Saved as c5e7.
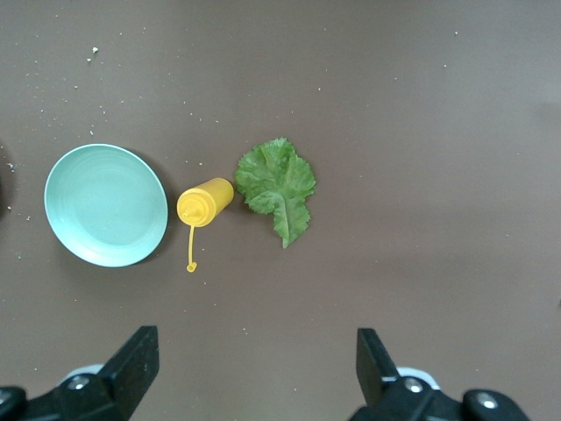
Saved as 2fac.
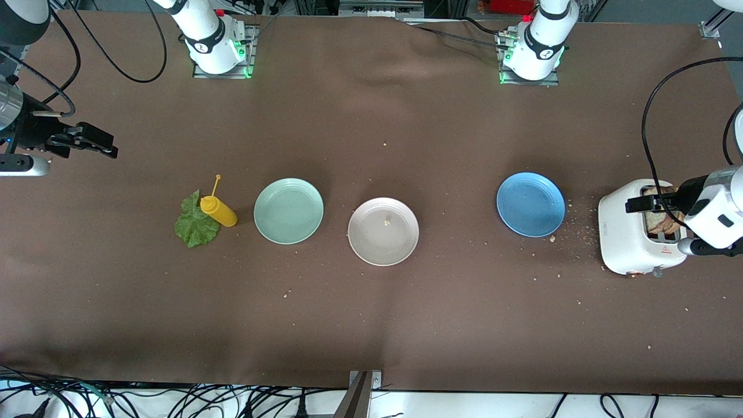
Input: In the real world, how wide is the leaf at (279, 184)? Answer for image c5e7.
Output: 14.4 cm
